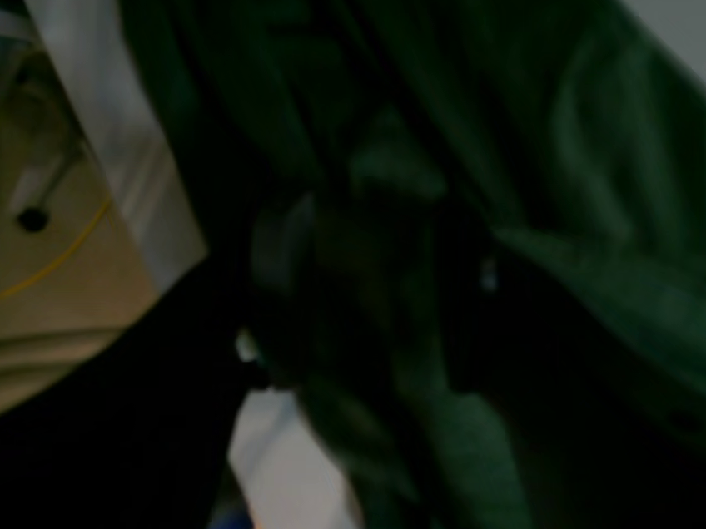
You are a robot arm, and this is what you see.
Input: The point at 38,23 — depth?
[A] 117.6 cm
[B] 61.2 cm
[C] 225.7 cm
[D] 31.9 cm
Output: [D] 31.9 cm
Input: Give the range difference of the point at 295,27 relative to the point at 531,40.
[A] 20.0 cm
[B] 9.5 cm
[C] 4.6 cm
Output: [C] 4.6 cm
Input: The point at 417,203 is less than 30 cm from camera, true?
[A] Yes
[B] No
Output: [A] Yes
